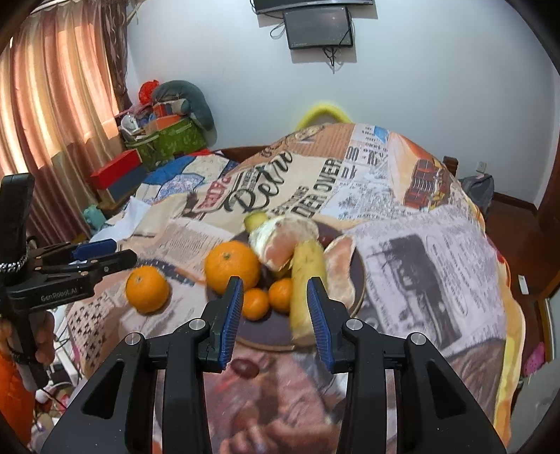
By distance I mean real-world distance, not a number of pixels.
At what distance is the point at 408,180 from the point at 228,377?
490 millimetres

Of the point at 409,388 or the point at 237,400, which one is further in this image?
the point at 237,400

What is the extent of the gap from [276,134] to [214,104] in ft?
1.827

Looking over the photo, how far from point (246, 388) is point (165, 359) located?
0.145 metres

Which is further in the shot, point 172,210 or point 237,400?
point 172,210

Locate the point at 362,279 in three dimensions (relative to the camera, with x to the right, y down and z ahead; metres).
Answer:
(0.094, 0.059, 0.229)

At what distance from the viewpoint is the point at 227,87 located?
4.394ft

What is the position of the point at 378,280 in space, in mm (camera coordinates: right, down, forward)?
(118, 64, 238)

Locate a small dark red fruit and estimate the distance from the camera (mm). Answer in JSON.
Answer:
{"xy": [246, 367], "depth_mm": 171}

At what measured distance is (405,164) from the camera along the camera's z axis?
47.8 cm

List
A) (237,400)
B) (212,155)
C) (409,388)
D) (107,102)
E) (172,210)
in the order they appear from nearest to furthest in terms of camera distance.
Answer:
(409,388)
(237,400)
(172,210)
(212,155)
(107,102)

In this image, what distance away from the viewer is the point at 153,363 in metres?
0.059

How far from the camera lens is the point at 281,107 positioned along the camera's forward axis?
1354 millimetres

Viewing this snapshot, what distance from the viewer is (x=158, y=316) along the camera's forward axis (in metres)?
0.229

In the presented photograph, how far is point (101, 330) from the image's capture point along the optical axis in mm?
207

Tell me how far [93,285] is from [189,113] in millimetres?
1688

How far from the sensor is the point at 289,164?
0.536 metres

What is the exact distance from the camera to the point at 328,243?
0.278 m
